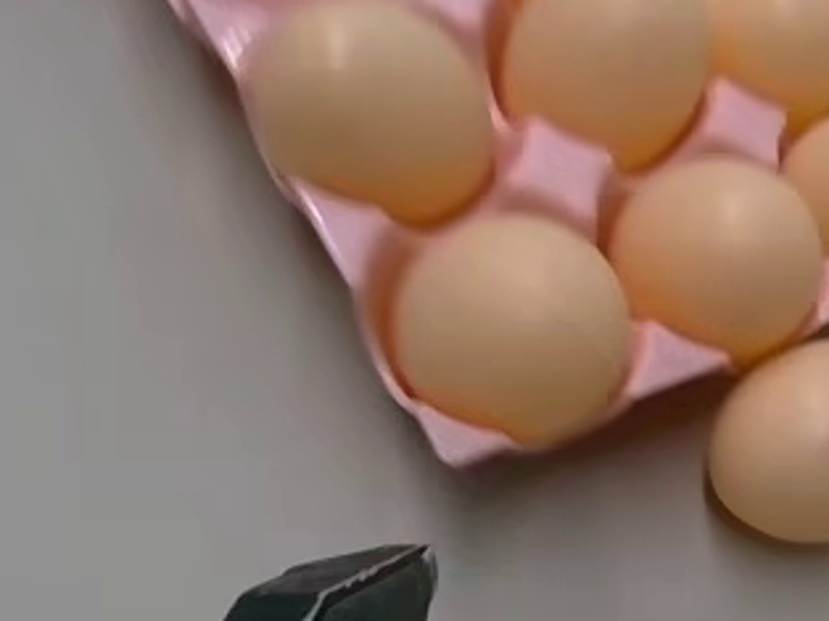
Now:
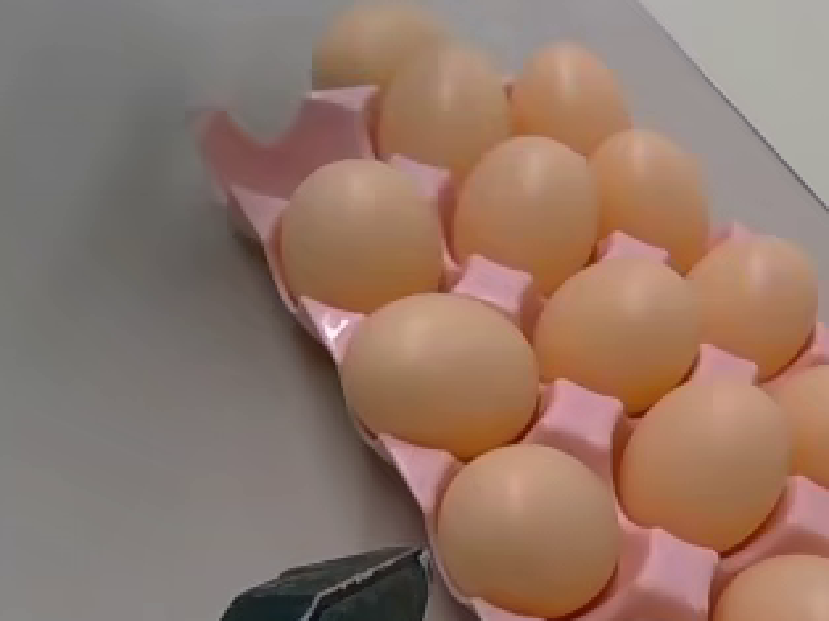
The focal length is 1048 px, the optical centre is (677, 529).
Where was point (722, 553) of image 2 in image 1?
[621, 162]
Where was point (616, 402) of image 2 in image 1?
out of view
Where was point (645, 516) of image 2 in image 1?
[524, 109]
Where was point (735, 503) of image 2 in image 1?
[635, 96]
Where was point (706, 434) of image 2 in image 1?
[599, 7]
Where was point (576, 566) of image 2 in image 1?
[434, 160]
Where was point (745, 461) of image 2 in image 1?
[648, 42]
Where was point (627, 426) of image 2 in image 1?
[507, 12]
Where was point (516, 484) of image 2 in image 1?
[346, 43]
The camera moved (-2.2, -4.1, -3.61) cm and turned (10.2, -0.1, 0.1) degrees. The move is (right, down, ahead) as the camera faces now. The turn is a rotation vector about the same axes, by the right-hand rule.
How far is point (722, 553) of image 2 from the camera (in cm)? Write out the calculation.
Same point in image 1: (621, 162)
Lens distortion: small
With the camera's turn undone = (621, 162) rotated by (-10.2, 0.1, -0.1) degrees = (625, 361)
Disparity in y = 361 - 553 = -192 px
Pixels from centre = 361 - 529 = -168 px
Depth = (focal length * move down - pixels from centre * move ahead) / disparity = (1048 * (-4.1) - (-168) * (-3.61)) / (-192) = (-4296.8 - 606.48) / (-192) = -4903.28 / (-192) = 25.5 cm
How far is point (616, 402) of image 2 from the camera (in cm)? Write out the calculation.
Same point in image 1: out of view, so can't triangulate
Depth by eye ≈ 26.2 cm
